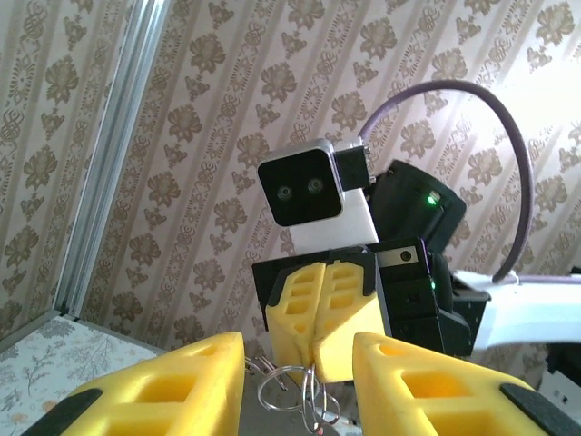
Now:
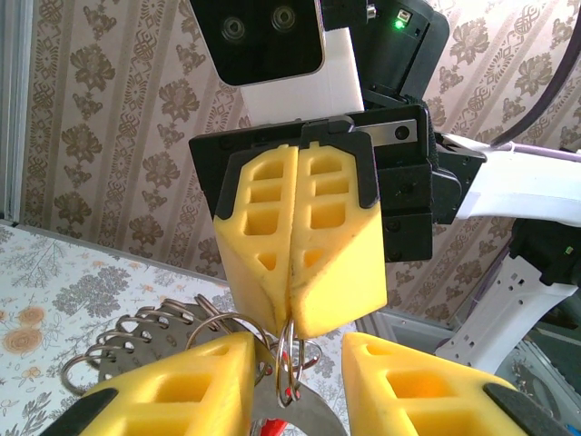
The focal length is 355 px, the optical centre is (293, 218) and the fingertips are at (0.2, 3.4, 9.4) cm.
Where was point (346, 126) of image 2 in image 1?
[359, 250]
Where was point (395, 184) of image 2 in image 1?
[404, 294]
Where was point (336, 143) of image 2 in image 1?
[351, 259]
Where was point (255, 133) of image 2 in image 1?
[298, 257]
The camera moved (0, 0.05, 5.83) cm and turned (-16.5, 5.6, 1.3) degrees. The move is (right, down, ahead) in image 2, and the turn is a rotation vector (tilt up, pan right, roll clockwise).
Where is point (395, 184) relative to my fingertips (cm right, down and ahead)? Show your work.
Same point in image 1: (404, 294)
Lens distortion: small
Without the rotation = (404, 294) rotated by (16.5, -5.6, -1.3) degrees = (366, 188)
Shift in x = 366 - 395 = -29 px
Pixels from centre = 366 - 293 = 73 px
Depth = (focal length * move right - pixels from centre * move ahead) / shift = (355 * 0 - 73 * 5.83) / (-29) = (0 - 425.59) / (-29) = -425.59 / (-29) = 14.7 cm
Right of the camera = (x - centre x) * depth / focal length = (395 - 293) * 14.7 / 355 = 4.2 cm
Down from the camera = (y - centre y) * depth / focal length = (184 - 218) * 14.7 / 355 = -1.4 cm
Offset = (right, down, depth) - fingertips = (4.2, -1.4, 14.7) - (0.2, 3.4, 9.4) = (4.0, -4.8, 5.3) cm
Between the fingers? no
